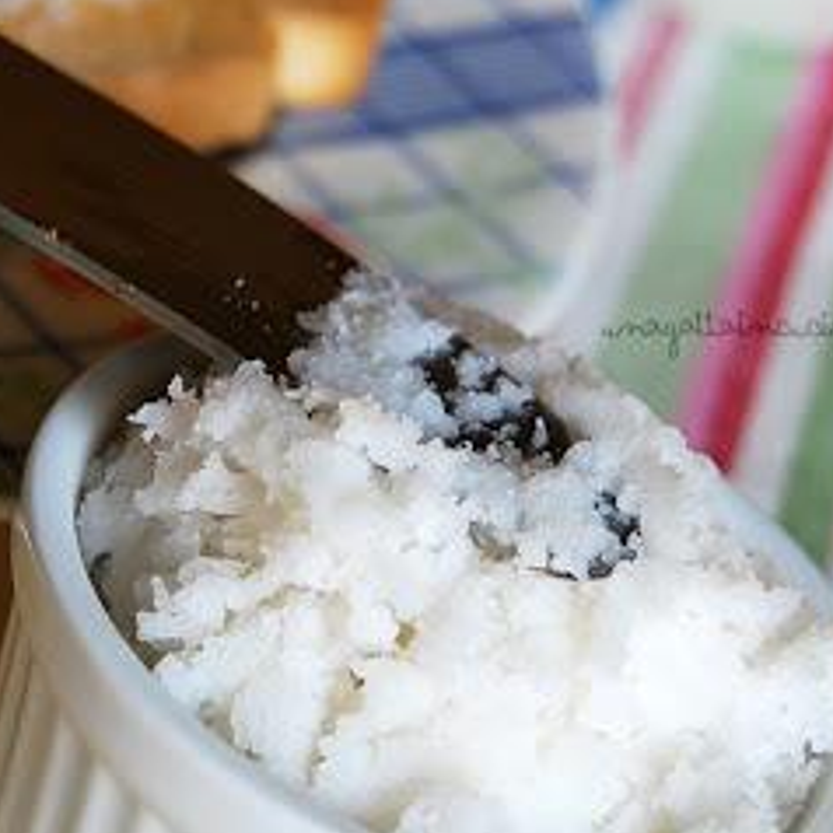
Operator: Tell me how far into the scene the shredded coconut at pixel column 467, row 610 sits, measured from the camera.
Robot: The camera is 40.1 cm from the shredded coconut at pixel column 467, row 610.
Operator: How long is the shredded coconut at pixel column 467, row 610, as best you can tell?
Robot: That's around 7.9 cm.
